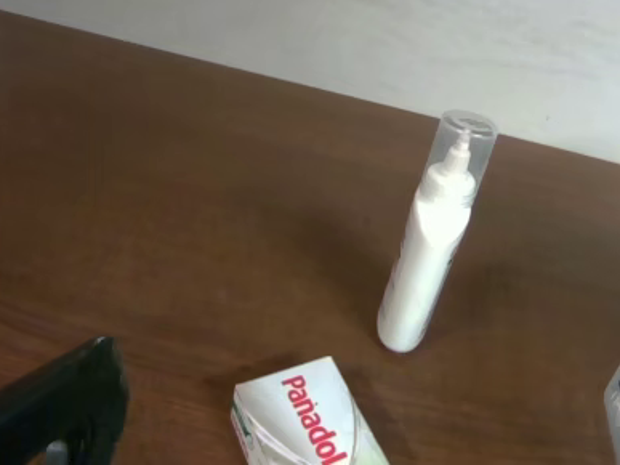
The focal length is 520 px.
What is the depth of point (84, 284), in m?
0.303
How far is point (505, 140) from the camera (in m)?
0.620
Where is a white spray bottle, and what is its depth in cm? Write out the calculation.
Location: (467, 133)
Edges: (409, 223), (459, 240)
Span in the image = sqrt((459 - 409)^2 + (240 - 223)^2) = 53 px
Real span ≈ 2.7 cm
Depth = focal length * real span / span in the image = 520 * 2.7 / 53 = 26.5 cm
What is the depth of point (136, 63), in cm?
58.7
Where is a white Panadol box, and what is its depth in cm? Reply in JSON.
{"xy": [300, 422], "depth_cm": 22.8}
